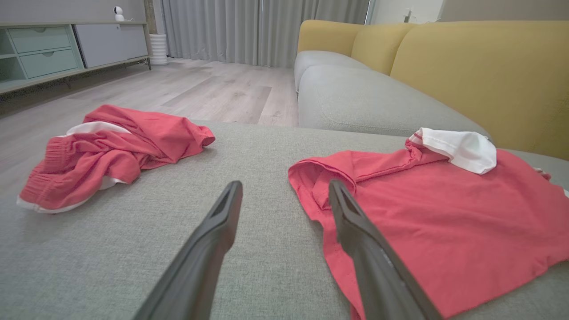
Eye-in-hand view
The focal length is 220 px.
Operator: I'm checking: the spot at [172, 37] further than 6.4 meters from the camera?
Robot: nope
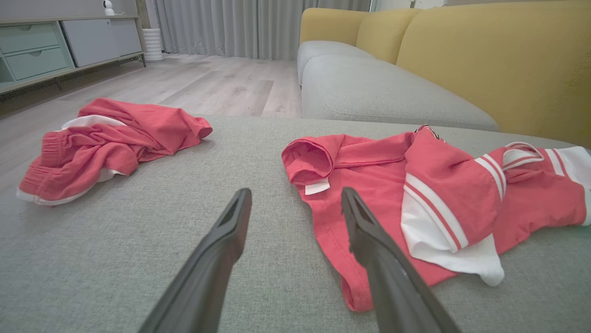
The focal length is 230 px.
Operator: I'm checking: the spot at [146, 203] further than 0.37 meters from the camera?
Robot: nope
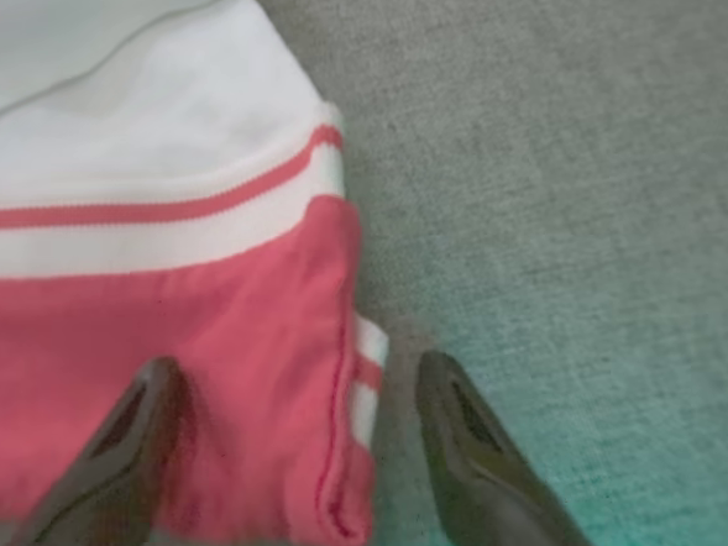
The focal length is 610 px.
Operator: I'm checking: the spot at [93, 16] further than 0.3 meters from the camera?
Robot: nope
